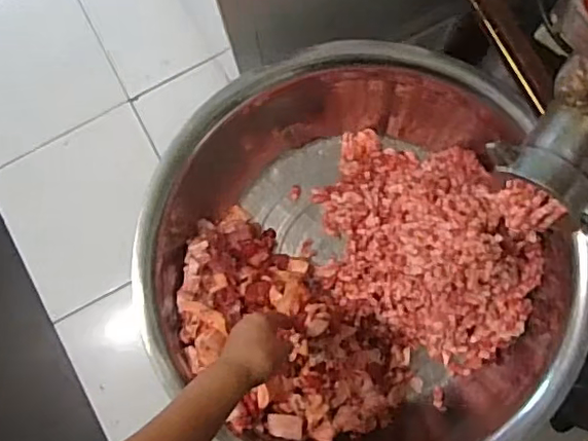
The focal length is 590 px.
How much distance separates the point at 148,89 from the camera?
57.15 inches

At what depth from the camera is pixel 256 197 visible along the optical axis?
96.5 cm

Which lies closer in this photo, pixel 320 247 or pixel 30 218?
pixel 320 247

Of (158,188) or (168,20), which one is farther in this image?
(168,20)

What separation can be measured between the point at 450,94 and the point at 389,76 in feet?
0.38

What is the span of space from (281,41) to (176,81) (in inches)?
22.46

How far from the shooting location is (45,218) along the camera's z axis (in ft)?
4.52

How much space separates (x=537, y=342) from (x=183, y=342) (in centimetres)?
49.8

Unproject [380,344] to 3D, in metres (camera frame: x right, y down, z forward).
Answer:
(0.132, 0.188, 0.895)

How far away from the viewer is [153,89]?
57.03 inches

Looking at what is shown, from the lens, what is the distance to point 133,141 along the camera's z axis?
1450 mm

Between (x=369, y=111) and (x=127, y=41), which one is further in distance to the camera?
(x=127, y=41)

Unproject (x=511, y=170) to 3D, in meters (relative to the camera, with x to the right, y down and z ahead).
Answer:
(0.190, -0.044, 0.519)

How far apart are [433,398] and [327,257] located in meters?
0.27

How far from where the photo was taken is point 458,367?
901 mm

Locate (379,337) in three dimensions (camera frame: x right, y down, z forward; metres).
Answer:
(0.128, 0.175, 0.885)

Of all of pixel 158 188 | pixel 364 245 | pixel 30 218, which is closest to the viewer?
pixel 158 188

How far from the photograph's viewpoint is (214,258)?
85.2cm

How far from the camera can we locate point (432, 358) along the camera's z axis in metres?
0.90

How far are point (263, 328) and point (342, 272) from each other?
316 millimetres

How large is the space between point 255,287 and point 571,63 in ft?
1.66

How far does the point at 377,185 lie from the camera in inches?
35.24

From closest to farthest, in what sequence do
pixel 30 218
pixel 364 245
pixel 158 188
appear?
1. pixel 158 188
2. pixel 364 245
3. pixel 30 218
